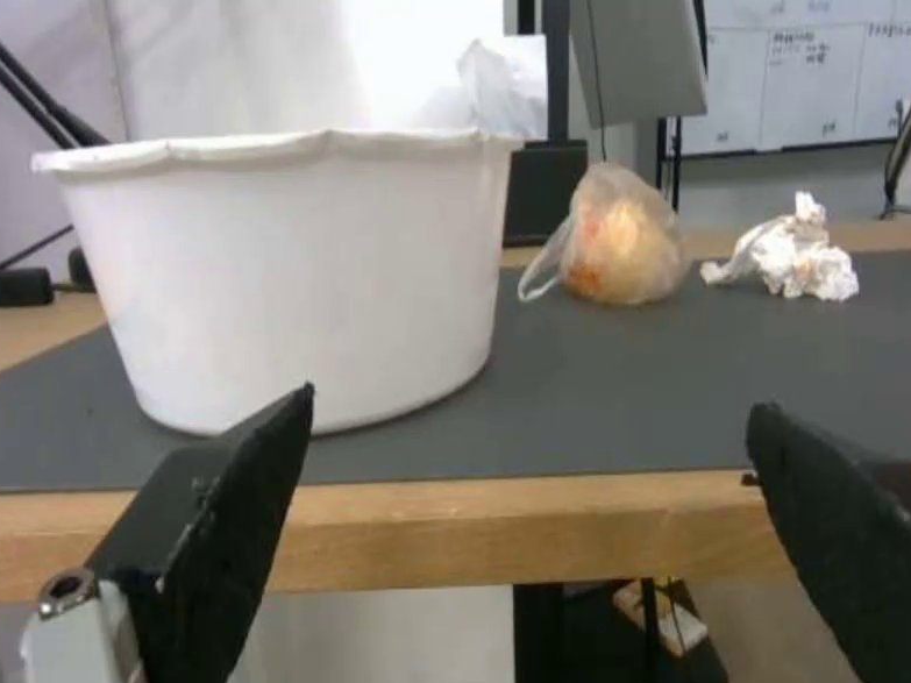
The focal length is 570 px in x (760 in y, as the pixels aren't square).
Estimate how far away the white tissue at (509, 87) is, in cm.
70.0
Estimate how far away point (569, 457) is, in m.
0.222
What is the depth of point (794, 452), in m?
0.109
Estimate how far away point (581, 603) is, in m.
1.359
